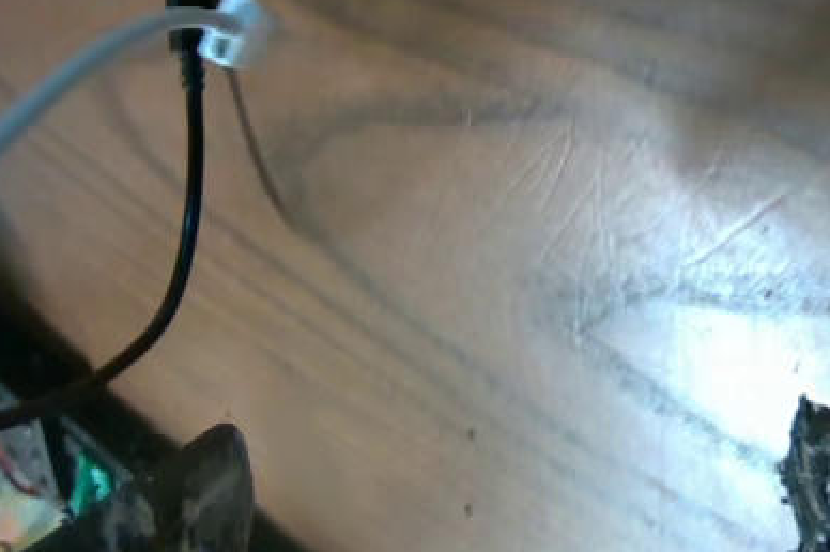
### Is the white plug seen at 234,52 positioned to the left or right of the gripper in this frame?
left

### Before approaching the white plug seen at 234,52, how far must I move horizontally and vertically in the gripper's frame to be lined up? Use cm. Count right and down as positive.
-7.7, -3.7

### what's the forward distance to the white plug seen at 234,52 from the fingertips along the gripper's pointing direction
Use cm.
12.8

